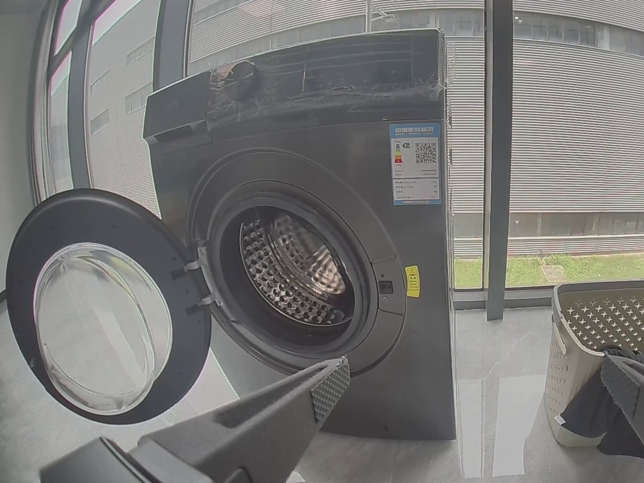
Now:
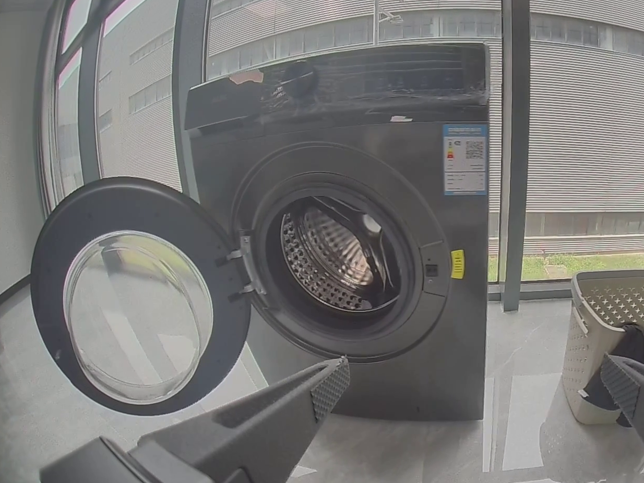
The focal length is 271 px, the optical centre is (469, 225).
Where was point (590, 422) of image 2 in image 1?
[571, 445]
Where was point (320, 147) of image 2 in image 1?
[264, 153]
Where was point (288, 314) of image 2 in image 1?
[248, 327]
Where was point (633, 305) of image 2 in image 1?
[622, 318]
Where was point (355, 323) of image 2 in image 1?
[316, 338]
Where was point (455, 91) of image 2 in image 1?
[401, 86]
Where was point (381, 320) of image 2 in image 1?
[339, 337]
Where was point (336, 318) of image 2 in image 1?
[297, 333]
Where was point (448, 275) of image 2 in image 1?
[403, 293]
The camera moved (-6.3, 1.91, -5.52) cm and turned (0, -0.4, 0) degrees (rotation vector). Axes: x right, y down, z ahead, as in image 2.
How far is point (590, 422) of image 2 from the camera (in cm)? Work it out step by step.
In image 1: (571, 445)
Lens distortion: too large to triangulate
Depth ≈ 57.3 cm
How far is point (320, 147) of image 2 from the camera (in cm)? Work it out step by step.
In image 1: (264, 153)
Lens distortion: too large to triangulate
Depth ≈ 39.2 cm
